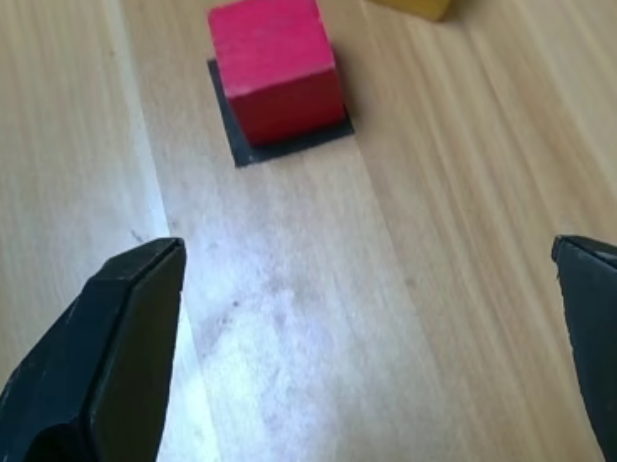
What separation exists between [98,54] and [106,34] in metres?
0.011

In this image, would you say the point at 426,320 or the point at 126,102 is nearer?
the point at 426,320

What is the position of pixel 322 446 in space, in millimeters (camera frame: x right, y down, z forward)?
(5, 73, 224)

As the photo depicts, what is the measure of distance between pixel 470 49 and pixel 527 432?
150mm

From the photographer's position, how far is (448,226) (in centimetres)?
24.5

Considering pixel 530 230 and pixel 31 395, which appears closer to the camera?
pixel 31 395

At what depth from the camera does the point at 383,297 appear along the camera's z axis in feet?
0.783

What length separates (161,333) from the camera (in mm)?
108

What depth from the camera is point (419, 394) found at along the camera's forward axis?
22.6cm

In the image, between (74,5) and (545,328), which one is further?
(74,5)

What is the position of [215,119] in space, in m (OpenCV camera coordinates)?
(-0.038, -0.046, 0.271)

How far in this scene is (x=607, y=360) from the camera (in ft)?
0.340

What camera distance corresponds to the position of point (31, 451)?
7.3cm

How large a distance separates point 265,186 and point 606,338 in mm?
170

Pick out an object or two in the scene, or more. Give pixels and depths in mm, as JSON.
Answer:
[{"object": "red block", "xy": [277, 62], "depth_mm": 230}]

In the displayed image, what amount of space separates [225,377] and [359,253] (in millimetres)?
66

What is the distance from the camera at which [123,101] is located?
0.279 m

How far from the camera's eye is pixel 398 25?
0.903 feet
